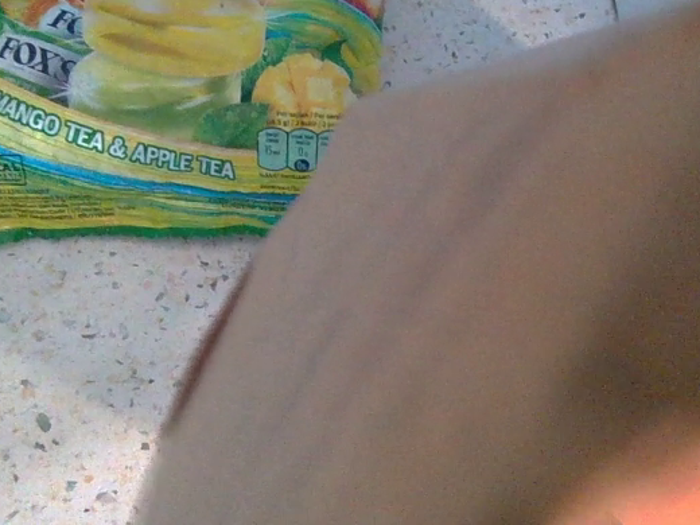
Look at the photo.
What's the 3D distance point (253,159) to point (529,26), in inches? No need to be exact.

5 inches

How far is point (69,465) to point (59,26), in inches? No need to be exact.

5 inches

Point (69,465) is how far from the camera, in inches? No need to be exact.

6 inches

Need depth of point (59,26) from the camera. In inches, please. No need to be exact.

6 inches

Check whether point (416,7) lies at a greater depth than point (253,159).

yes

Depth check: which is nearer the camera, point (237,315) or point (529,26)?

point (237,315)

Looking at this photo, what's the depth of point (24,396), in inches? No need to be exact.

6 inches

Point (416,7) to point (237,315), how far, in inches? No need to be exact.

5 inches

